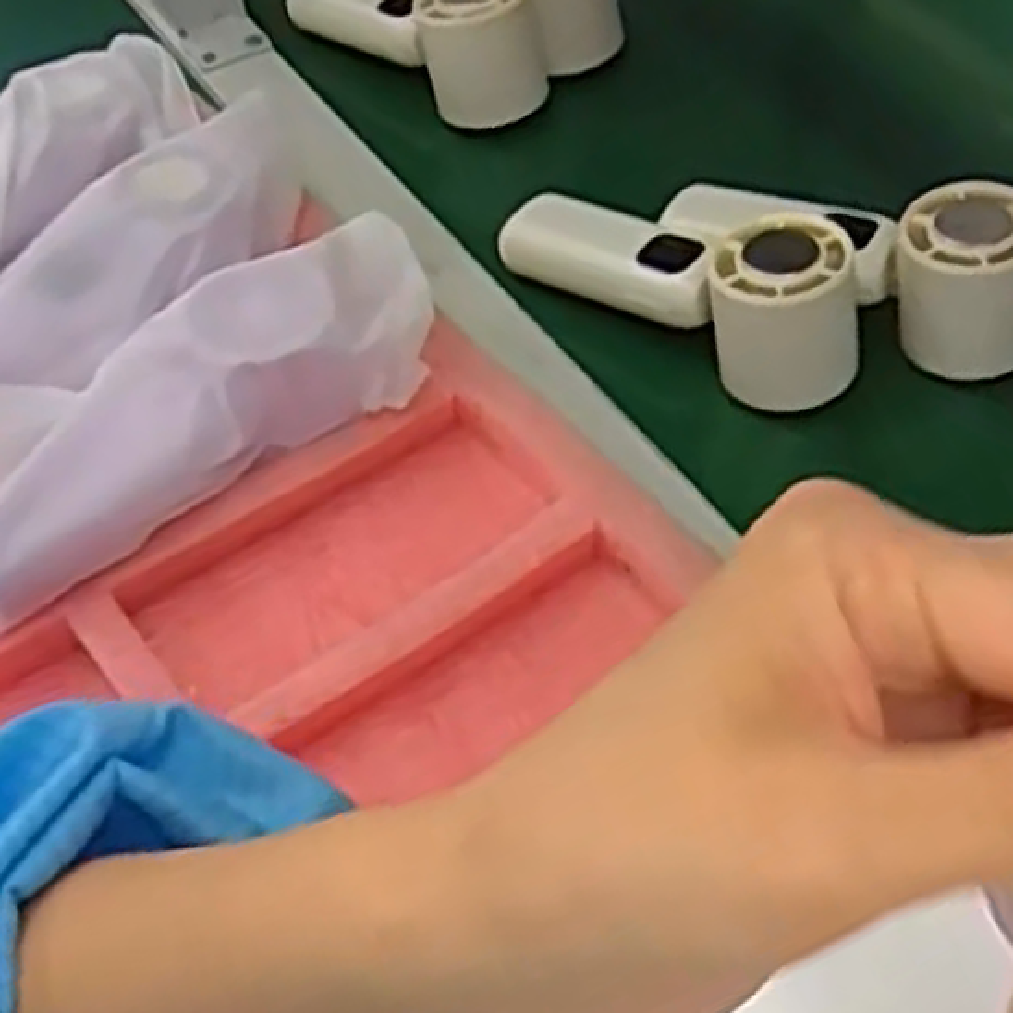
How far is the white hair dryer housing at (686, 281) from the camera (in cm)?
55.1
